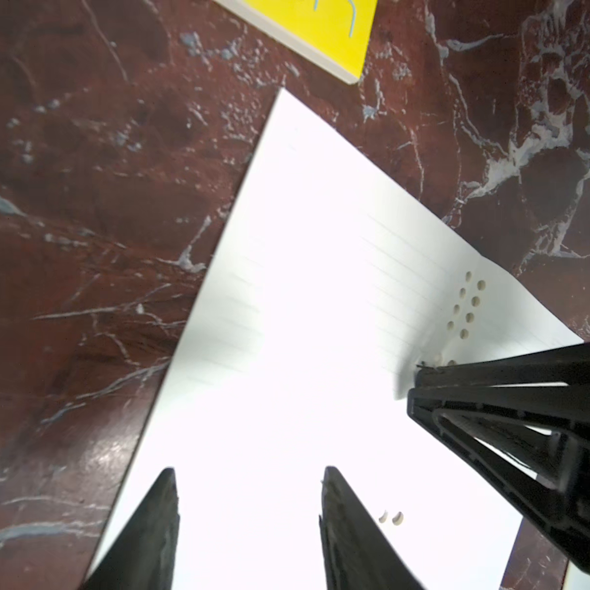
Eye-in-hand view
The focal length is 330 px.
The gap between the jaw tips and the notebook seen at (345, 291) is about 91 millimetres.
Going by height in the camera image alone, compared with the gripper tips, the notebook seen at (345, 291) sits higher.
